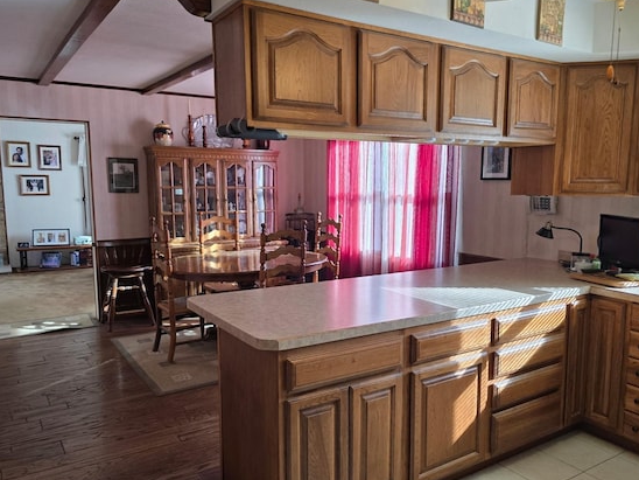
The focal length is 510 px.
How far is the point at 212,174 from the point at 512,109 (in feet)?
12.1

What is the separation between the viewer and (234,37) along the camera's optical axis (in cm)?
210

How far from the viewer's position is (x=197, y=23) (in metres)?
3.32

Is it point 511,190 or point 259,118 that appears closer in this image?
point 259,118

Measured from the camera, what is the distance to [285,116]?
2.13 metres

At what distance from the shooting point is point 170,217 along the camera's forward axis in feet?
18.1

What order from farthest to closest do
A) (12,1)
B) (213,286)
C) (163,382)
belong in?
1. (213,286)
2. (163,382)
3. (12,1)

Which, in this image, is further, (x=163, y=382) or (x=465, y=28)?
(x=163, y=382)

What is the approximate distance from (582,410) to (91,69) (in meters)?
4.71

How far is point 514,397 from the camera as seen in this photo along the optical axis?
2.47 meters

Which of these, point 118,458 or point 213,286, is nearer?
point 118,458

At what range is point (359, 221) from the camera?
540cm

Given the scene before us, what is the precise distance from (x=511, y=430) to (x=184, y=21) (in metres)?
3.06

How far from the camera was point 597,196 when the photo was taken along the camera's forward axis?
313 centimetres

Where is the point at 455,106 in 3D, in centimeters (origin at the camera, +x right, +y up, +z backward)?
(70, 68, -260)

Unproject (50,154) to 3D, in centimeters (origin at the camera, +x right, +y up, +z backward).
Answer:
(-474, 150, -910)

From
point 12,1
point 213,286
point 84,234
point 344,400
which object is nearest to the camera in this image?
point 344,400

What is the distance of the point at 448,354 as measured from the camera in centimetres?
219

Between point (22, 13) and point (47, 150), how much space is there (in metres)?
6.60

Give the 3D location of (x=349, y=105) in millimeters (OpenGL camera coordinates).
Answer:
(135, 606, -2297)

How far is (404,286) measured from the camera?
8.84 feet

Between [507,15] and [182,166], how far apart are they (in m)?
3.88

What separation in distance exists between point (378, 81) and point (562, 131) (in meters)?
1.37
